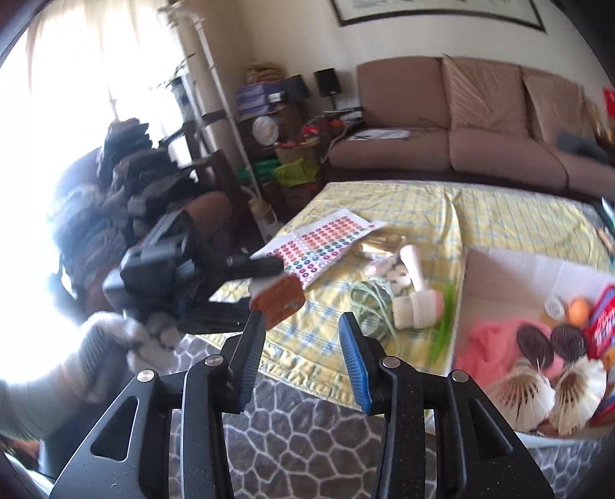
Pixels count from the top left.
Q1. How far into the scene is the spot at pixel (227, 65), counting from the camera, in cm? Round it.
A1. 138 centimeters from the camera.

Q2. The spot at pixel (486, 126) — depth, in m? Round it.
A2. It's about 0.88 meters away.

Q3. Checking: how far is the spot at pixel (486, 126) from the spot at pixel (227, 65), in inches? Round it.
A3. approx 75 inches

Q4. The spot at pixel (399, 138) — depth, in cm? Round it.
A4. It's 95 centimeters away.

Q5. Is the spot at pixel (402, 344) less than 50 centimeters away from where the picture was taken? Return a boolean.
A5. true

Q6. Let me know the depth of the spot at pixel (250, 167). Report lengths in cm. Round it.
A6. It's 126 centimeters away.

